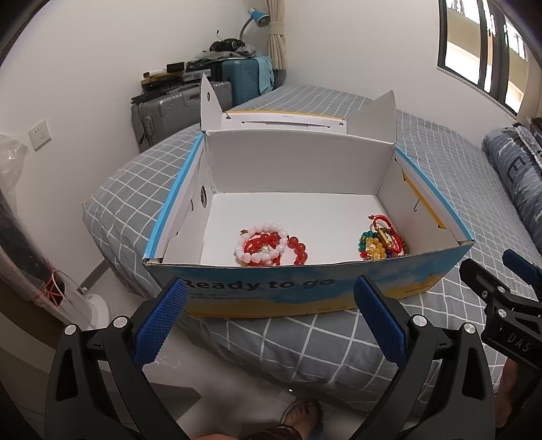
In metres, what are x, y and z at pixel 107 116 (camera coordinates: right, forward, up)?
(-0.682, 0.589, 0.444)

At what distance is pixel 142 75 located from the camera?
629 millimetres

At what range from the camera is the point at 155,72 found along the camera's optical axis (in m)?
0.627

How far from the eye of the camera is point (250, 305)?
0.616ft

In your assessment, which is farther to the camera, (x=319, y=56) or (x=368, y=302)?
(x=319, y=56)

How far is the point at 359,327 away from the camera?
0.206 metres

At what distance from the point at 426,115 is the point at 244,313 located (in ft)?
4.618

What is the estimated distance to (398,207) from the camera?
12.54 inches

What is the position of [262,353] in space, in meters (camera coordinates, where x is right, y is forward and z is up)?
(-0.009, 0.219, -0.160)

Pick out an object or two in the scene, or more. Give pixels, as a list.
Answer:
- sandal [289,408]

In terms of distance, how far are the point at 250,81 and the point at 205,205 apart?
0.963m

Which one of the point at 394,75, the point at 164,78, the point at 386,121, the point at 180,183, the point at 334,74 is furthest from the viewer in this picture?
the point at 334,74

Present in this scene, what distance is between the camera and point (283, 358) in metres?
0.211

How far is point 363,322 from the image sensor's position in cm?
21.0

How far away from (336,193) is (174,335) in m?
0.807

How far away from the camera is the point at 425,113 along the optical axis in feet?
2.854

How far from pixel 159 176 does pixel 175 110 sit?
429 millimetres

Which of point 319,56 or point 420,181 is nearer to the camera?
point 420,181
